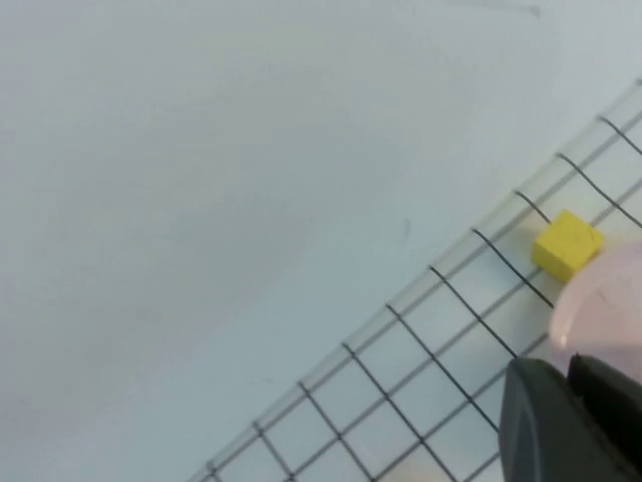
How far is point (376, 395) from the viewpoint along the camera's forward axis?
1.659 ft

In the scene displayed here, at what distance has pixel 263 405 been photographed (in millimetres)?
512

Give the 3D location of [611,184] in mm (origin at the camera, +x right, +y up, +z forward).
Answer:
(256, 56, 547)

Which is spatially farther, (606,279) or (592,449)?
(606,279)

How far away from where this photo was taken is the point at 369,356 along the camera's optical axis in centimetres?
52.0

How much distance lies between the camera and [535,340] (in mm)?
499

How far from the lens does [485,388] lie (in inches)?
19.36

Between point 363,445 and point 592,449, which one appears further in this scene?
point 363,445

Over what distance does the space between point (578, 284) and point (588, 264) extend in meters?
0.02

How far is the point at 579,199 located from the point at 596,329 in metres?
0.13

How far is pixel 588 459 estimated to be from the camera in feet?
0.26

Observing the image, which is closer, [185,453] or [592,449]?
[592,449]

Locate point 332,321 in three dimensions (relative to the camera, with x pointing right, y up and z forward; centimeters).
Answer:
(0.7, -6.1, 49.4)

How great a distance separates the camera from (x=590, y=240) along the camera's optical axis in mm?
485

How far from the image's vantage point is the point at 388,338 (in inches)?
20.58

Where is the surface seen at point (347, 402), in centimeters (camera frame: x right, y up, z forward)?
(2.0, -12.9, 50.8)

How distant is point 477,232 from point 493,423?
166mm

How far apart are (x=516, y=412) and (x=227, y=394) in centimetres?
38.2

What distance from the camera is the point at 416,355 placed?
51.3 centimetres

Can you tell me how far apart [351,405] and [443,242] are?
0.526ft

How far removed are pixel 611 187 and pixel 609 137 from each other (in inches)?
2.08
